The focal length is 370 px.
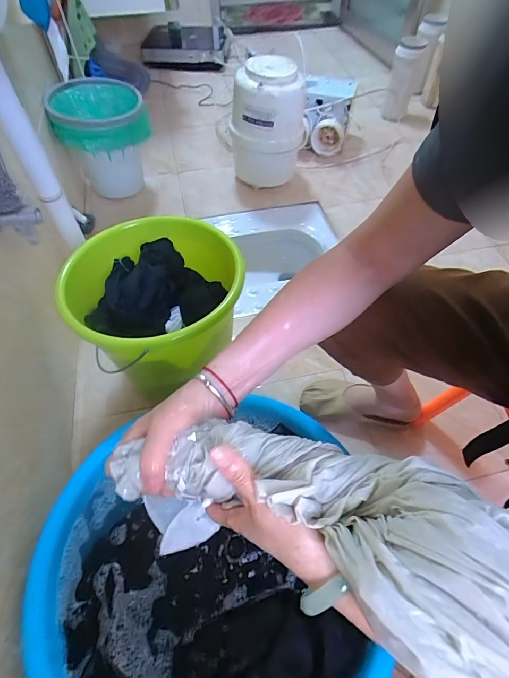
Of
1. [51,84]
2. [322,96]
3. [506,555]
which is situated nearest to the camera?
[506,555]

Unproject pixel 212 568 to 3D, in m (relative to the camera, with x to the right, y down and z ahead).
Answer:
(-0.060, 0.332, 0.532)

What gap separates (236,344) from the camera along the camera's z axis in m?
0.38

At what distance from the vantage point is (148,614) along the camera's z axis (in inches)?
19.79

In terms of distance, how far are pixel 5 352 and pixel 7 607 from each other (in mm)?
365

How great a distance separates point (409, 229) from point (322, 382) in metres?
0.54

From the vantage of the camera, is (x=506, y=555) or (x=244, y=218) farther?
(x=244, y=218)

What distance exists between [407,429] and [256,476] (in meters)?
0.61

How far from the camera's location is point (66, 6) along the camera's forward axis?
3.295 ft

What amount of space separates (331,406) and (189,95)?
1547 millimetres

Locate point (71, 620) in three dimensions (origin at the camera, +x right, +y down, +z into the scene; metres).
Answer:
(-0.247, 0.380, 0.501)

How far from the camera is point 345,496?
0.910 ft

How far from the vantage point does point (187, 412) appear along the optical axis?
0.34 meters

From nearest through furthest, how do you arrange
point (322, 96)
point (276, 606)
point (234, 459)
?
point (234, 459), point (276, 606), point (322, 96)

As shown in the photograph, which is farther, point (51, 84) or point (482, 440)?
point (51, 84)

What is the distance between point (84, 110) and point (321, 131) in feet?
2.55

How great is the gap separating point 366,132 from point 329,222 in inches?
19.01

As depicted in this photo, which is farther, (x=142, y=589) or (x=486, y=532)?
(x=142, y=589)

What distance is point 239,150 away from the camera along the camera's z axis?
1080 millimetres

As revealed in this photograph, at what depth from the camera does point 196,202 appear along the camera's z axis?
4.346 ft

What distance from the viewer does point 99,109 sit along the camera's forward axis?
1.04 m

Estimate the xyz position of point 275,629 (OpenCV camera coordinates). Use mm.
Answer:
(26, 360, 457)

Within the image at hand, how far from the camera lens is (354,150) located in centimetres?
136.1
